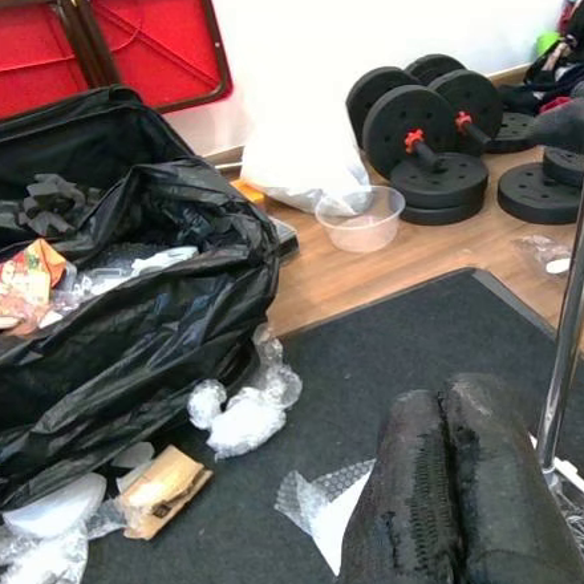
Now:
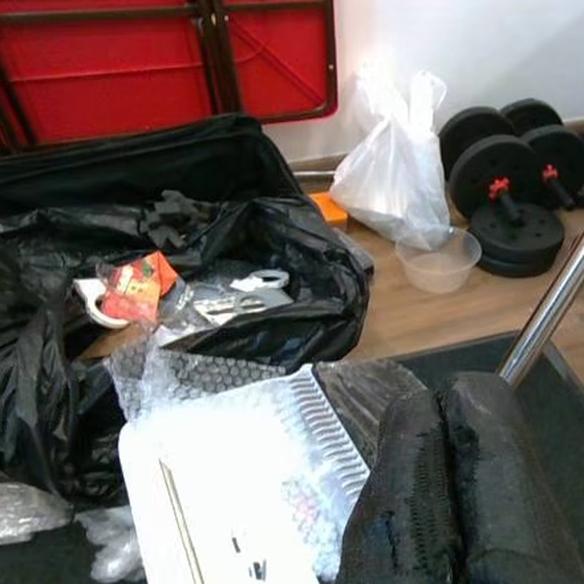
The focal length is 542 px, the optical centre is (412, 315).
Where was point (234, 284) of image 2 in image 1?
[136, 264]
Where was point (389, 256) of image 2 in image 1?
[312, 228]
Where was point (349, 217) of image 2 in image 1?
[266, 197]
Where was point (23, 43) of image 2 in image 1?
out of view
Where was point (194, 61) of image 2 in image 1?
[65, 54]
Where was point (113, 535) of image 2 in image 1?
[18, 551]
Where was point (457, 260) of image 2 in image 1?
[382, 217]
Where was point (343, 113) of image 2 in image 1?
[242, 96]
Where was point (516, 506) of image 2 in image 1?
on the gripper
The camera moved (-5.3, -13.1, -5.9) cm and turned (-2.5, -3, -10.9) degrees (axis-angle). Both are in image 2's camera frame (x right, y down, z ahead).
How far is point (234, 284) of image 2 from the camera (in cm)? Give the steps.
Match in image 1: (136, 264)
Lens distortion: small
With the camera's turn undone = (136, 264) rotated by (2.5, 3, 10.9) degrees = (185, 194)
Parallax in y = 194 − 284 = -90 px
Pixels from centre = 194 − 315 = -121 px
Depth = (focal length × move down − pixels from centre × move ahead) / parallax = (542 × (-13.1) − (-121) × (-5.9)) / (-90) = (-7100.2 − 713.9) / (-90) = -7814.1 / (-90) = 86.8 cm
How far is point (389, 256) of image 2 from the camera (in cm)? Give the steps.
Match in image 1: (312, 228)
Lens distortion: small
With the camera's turn undone = (312, 228) rotated by (2.5, 3, 10.9) degrees = (361, 190)
Parallax in y = 190 − 256 = -66 px
Pixels from centre = 190 − 315 = -125 px
Depth = (focal length × move down − pixels from centre × move ahead) / parallax = (542 × (-13.1) − (-125) × (-5.9)) / (-66) = (-7100.2 − 737.5) / (-66) = -7837.7 / (-66) = 118.8 cm
